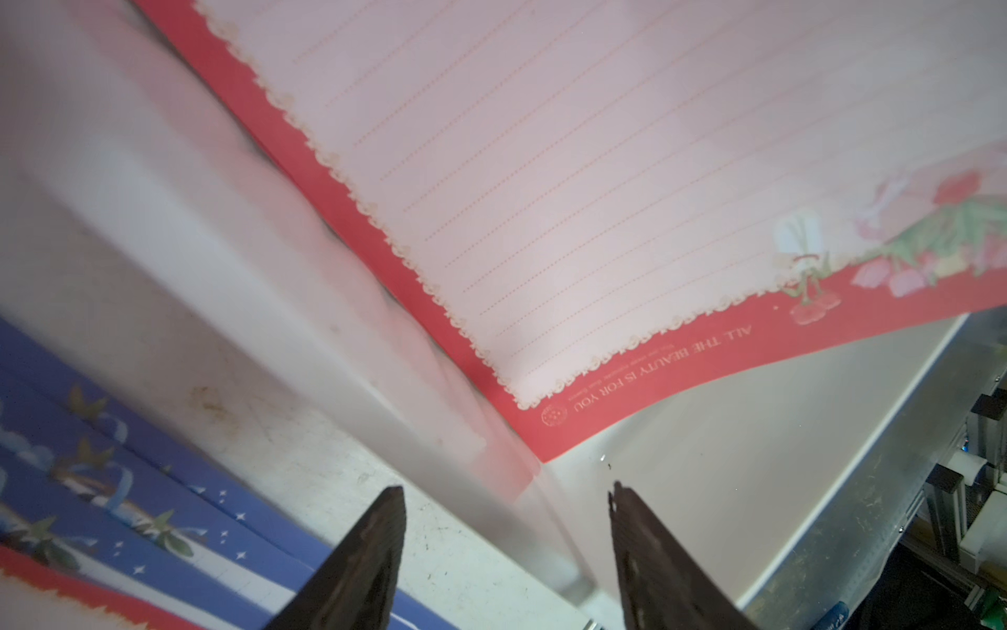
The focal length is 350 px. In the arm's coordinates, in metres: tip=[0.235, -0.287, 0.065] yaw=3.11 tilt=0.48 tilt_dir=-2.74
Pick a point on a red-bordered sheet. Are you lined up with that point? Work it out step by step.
Red-bordered sheet: at (652, 198)
Spot straight below the gripper: (505, 508)
Error right in the image ≈ 0.063 m
Error up in the image ≈ 0.076 m
Image right, in the arm's axes = (cos(yaw), sin(yaw)) = (cos(3.11), sin(3.11)) = (-1.000, 0.032)
Image up, in the arm's axes = (-sin(yaw), cos(yaw)) = (-0.032, -1.000)
Move = error right * image right + error up * image up = 0.063 * (-1.000, 0.032) + 0.076 * (-0.032, -1.000) = (-0.065, -0.074) m
Goal = tip + move = (0.235, -0.287) + (-0.065, -0.074) = (0.170, -0.361) m
Distance to move = sqrt((-0.065)^2 + (-0.074)^2) = 0.098 m
Lined up (within 0.02 m)? 0.098 >= 0.02, so no
